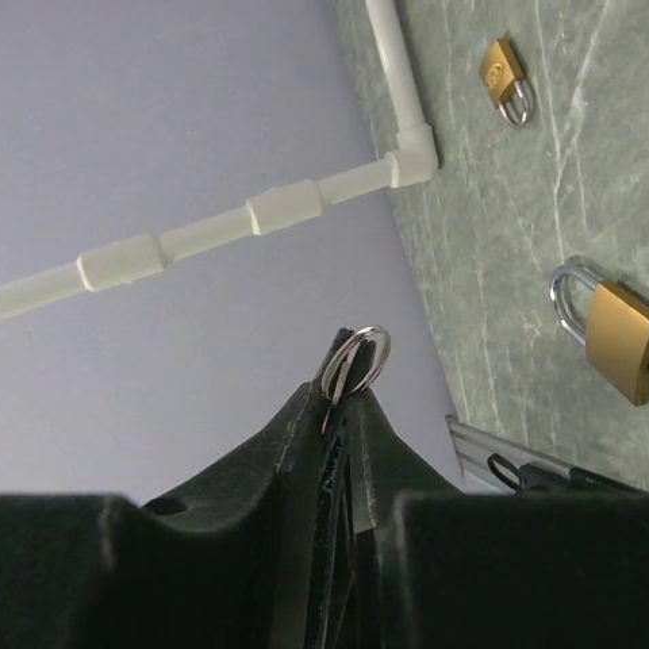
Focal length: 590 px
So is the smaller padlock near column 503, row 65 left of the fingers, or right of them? Right.
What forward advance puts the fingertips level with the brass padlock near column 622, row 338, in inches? About 5.5 inches, forward only.
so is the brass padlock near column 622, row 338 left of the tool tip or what no
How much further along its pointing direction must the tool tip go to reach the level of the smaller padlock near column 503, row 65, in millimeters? 303 millimeters.
